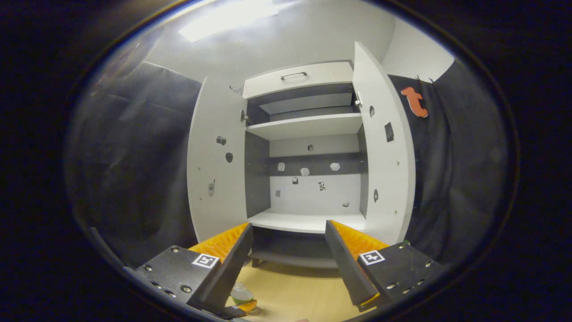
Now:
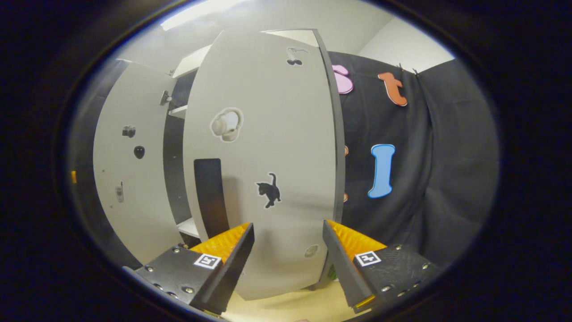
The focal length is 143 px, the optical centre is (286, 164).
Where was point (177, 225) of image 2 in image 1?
[248, 218]
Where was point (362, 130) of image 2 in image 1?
hidden
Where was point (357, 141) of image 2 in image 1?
hidden
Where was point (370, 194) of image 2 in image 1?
hidden
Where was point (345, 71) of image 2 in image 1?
hidden
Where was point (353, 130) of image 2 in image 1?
hidden
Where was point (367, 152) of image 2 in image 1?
hidden
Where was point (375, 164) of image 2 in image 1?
hidden
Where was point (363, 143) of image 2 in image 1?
hidden
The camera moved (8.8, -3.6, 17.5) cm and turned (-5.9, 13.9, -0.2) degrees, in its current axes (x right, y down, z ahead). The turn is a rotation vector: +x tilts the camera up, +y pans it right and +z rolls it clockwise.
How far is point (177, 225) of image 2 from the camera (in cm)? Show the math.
In image 1: (248, 218)
Lens distortion: too large to triangulate
Depth ≈ 35.7 cm
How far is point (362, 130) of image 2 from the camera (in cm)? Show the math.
In image 1: hidden, so can't triangulate
Depth ≈ 62.7 cm
